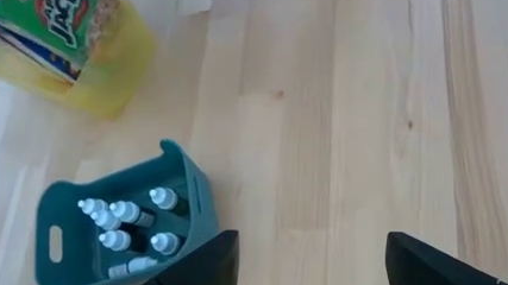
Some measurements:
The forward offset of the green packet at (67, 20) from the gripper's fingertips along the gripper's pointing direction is 27 cm.
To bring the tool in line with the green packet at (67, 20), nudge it left.
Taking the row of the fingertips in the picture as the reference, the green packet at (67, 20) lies above it.
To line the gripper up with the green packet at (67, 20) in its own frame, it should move 19 cm left and 7 cm up.
